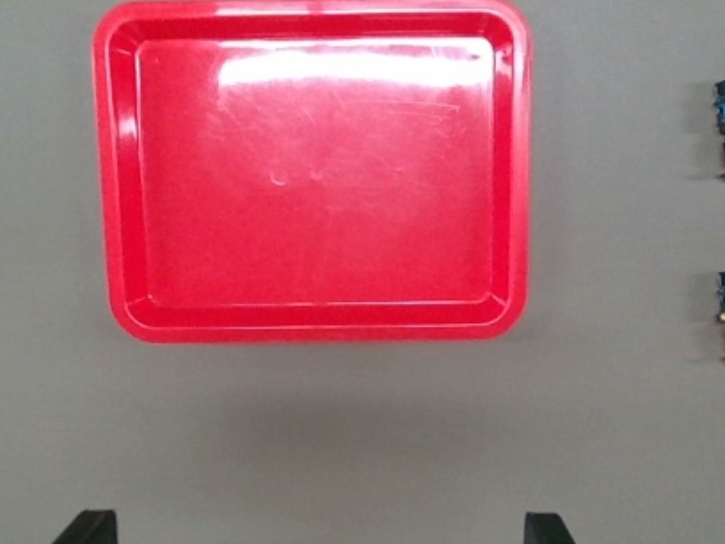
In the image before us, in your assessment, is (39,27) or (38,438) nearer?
(39,27)

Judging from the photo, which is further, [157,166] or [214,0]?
[157,166]

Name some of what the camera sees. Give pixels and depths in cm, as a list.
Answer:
- red tray (311, 169): 56.6 cm

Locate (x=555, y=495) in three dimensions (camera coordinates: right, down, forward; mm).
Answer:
(172, 199, 614)

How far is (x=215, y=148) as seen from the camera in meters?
0.564

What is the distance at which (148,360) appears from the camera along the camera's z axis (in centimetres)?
59.8

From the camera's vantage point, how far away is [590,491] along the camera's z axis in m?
0.613

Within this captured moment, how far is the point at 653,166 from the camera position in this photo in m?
0.566

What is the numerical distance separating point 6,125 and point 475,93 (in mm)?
386

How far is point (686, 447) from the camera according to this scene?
0.606 metres

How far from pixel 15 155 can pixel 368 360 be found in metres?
0.342

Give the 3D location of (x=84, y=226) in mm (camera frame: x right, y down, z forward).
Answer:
(-234, -38, 580)

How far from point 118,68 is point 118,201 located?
0.343ft

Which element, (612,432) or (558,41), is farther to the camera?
(612,432)

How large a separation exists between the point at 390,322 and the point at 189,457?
0.222m

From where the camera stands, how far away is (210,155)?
0.565 m

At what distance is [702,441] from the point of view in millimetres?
605

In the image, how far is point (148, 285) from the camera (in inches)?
22.89
